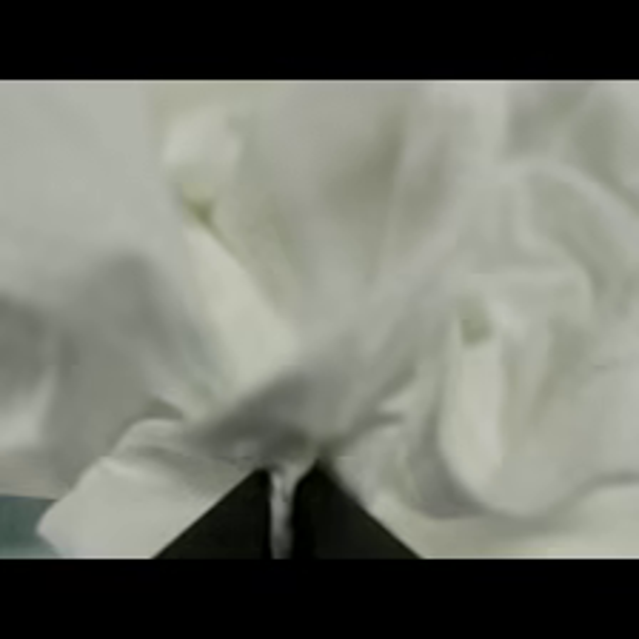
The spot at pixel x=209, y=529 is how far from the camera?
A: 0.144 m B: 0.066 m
A
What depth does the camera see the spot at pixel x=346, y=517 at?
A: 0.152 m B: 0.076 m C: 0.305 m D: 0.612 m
A
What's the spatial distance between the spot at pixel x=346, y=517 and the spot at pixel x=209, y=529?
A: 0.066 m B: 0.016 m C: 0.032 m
C
